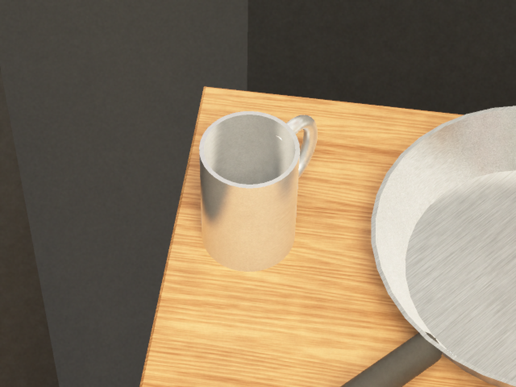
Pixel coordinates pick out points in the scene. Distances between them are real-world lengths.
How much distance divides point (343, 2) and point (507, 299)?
57.3 cm

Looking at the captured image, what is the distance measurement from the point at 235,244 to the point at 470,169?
0.627 ft

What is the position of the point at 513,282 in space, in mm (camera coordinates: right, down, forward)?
(177, 62, 987)

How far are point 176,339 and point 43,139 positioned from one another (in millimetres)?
1351

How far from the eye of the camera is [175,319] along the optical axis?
3.178ft

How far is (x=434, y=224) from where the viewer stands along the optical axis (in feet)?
3.337

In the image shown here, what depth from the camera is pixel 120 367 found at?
2.009m

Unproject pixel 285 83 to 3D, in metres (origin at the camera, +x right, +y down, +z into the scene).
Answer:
(0.031, -0.122, 1.583)

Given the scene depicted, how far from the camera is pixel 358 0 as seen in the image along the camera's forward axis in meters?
1.471

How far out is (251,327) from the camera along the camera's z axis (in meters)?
0.966

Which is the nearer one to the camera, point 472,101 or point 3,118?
point 3,118

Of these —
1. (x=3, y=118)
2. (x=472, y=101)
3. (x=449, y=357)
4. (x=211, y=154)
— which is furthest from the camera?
(x=472, y=101)

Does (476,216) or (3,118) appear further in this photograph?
(3,118)

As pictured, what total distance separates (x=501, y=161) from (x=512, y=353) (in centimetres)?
16.1

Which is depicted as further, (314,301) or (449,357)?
(314,301)

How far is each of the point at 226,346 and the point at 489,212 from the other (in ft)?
0.716

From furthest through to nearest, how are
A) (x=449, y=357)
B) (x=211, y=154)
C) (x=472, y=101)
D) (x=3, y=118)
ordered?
1. (x=472, y=101)
2. (x=3, y=118)
3. (x=211, y=154)
4. (x=449, y=357)

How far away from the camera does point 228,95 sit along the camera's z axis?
1096 millimetres

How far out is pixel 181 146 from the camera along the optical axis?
89.09 inches

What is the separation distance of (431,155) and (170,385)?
252 mm

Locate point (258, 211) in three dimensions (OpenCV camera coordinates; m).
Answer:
(0.000, 0.012, 0.941)

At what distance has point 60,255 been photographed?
2127 millimetres

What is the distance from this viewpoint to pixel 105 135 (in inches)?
89.53
